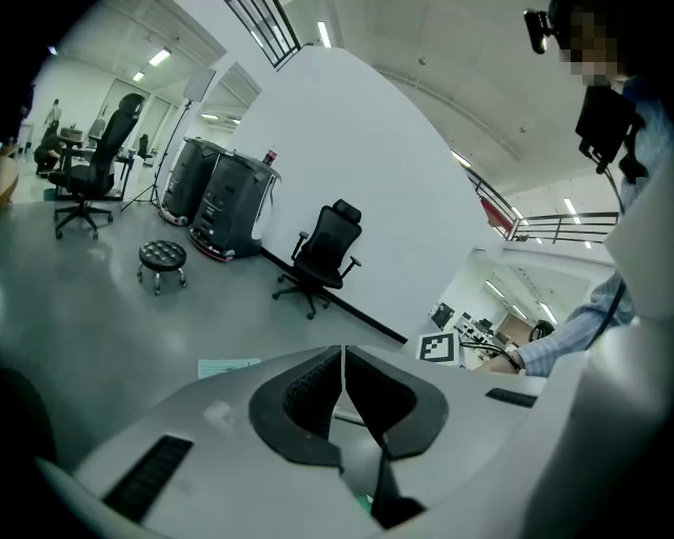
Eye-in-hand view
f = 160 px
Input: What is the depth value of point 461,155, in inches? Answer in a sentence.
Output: The camera sees point 461,155 at a depth of 186.7 in.
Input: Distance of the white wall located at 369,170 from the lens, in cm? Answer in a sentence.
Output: The distance from the camera to the white wall located at 369,170 is 168.5 cm.
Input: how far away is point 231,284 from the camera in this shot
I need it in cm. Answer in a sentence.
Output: Point 231,284 appears at a camera distance of 127.3 cm.
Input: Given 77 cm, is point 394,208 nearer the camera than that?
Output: no
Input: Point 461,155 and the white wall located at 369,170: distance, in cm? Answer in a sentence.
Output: The straight-line distance between point 461,155 and the white wall located at 369,170 is 661.1 cm.
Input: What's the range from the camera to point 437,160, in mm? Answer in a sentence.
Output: Relative to the camera, point 437,160 sits at a depth of 1566 mm.
